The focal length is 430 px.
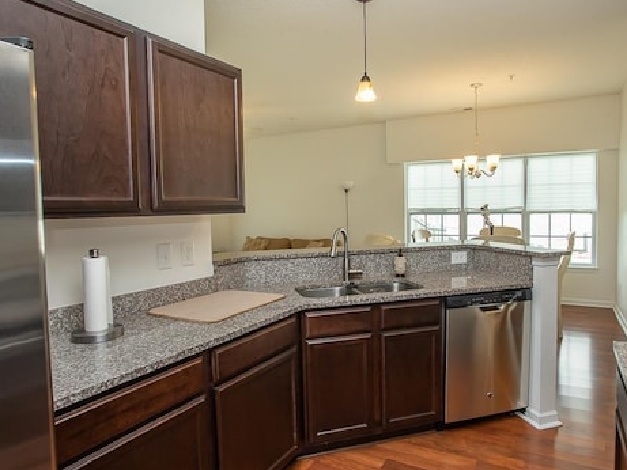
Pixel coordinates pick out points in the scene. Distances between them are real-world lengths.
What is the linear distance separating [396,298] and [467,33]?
7.23 ft

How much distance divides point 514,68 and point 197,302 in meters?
3.72

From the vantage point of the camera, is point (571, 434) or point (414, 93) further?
point (414, 93)

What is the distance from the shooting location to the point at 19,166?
0.85 metres

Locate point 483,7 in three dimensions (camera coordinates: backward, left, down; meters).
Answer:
(-2.75, -1.15, -1.53)

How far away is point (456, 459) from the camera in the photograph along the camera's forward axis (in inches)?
88.6

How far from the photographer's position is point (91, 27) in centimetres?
158

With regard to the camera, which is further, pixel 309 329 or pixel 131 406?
pixel 309 329

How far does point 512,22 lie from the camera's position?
2.98 metres

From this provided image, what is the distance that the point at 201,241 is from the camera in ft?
8.10

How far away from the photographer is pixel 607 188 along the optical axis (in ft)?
17.0

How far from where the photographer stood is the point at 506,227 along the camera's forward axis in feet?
17.7

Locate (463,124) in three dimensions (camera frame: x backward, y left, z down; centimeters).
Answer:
(-601, -219, -161)

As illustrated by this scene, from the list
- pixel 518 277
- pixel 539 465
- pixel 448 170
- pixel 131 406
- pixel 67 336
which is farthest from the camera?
pixel 448 170

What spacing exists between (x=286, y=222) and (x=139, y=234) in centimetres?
577

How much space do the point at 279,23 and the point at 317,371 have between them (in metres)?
2.41

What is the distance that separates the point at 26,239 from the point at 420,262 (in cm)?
261

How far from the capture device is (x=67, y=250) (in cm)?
185

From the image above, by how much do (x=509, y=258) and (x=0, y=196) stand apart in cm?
274

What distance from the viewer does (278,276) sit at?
2.83 m

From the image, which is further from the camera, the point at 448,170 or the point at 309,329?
the point at 448,170

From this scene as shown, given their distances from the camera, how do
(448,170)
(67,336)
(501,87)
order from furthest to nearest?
(448,170), (501,87), (67,336)

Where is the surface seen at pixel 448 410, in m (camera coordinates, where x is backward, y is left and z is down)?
(-2.51, -0.82, 1.06)
